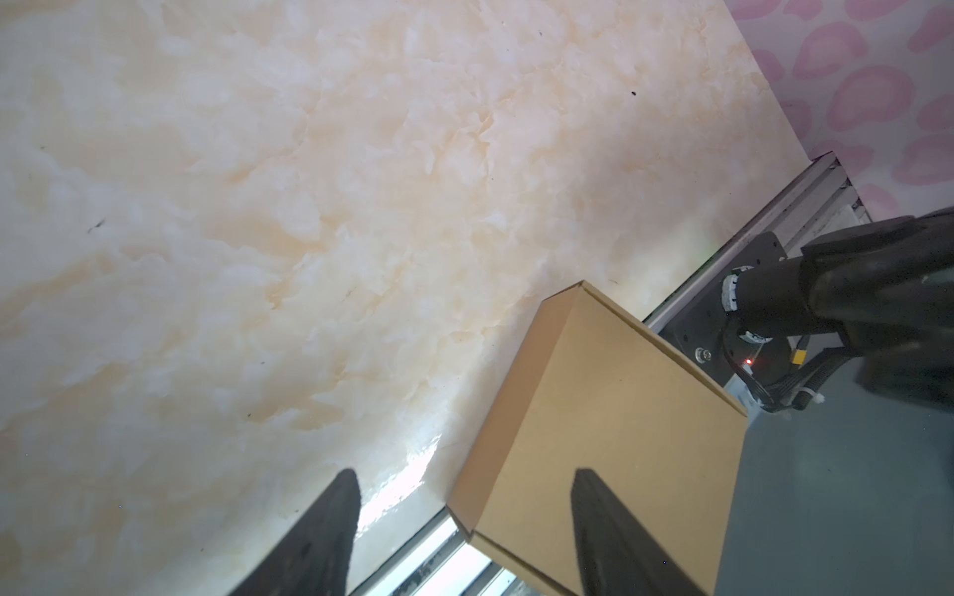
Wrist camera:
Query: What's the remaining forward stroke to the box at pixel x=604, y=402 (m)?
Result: 0.091 meters
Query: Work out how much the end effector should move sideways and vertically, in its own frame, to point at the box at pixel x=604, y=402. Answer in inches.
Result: right: 3.3 inches / down: 2.2 inches
